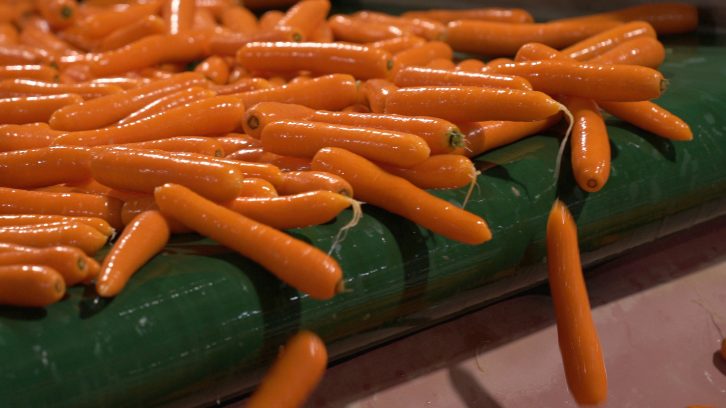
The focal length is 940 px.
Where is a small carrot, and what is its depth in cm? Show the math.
Position in the image: (574, 311)
Endpoints: (557, 200), (590, 404)
Apparent span = sqrt((590 - 557)^2 + (404 - 200)^2) = 207 px
Real span ≈ 14.1 cm
Depth = focal length * real span / apparent span = 940 * 14.1 / 207 = 64.0 cm
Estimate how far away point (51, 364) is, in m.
0.53
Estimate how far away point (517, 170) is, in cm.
70.1
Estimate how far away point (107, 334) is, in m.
0.55
